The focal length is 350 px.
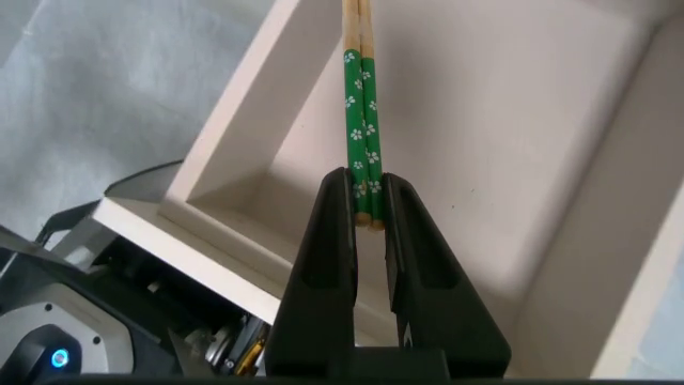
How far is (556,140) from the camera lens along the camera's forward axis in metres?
0.408

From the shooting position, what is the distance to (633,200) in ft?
0.974

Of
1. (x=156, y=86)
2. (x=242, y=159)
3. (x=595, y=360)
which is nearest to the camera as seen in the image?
(x=595, y=360)

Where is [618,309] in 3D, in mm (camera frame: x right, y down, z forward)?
(203, 87, 255)

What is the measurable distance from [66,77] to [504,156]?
1062 millimetres

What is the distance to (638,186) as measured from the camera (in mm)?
299

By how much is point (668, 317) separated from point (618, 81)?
2.022 ft

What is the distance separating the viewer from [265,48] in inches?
11.30

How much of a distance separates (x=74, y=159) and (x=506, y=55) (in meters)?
1.001

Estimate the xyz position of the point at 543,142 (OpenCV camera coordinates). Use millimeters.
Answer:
(237, -57, 408)

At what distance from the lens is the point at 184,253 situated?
0.248 meters

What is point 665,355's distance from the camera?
718mm

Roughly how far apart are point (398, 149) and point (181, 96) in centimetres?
68.2

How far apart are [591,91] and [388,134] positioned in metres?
0.247

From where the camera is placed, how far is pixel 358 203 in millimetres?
121

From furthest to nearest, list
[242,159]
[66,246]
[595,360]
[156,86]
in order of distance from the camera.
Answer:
[156,86] > [66,246] > [242,159] > [595,360]

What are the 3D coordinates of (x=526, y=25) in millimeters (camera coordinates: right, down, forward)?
(227, -203, 426)

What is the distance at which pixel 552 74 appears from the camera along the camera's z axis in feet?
1.367

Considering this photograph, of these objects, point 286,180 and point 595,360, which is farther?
point 286,180

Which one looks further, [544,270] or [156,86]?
[156,86]

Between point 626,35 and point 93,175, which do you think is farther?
point 93,175

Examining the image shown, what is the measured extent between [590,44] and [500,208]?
0.230 meters

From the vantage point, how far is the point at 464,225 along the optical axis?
0.399m
